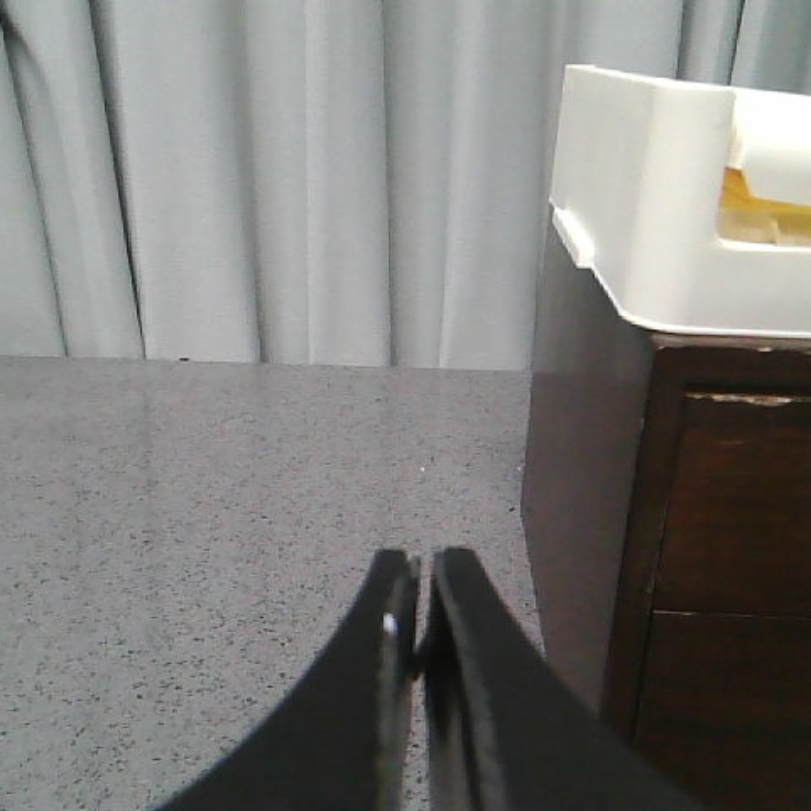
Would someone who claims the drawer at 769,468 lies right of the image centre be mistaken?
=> No
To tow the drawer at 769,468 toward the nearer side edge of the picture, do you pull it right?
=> Yes
